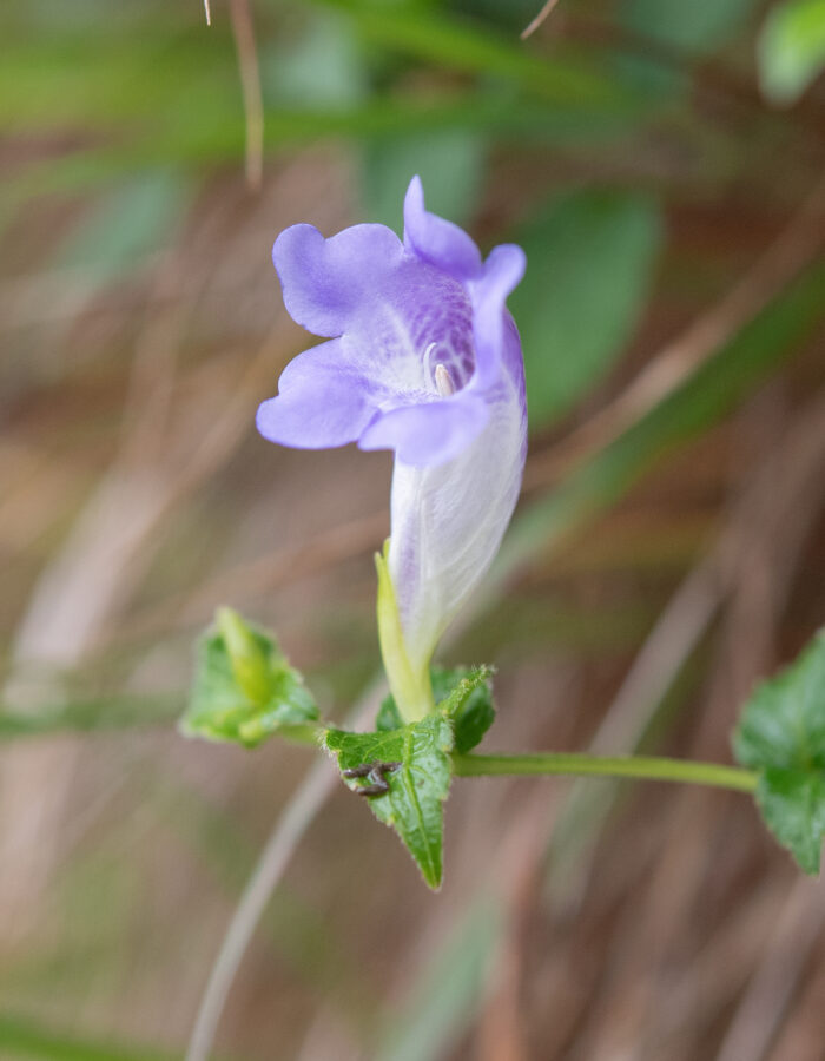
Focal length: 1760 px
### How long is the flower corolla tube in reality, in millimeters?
About 34 millimetres.

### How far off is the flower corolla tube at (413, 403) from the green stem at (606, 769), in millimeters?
About 27 millimetres.

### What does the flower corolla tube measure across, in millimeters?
About 17 millimetres.

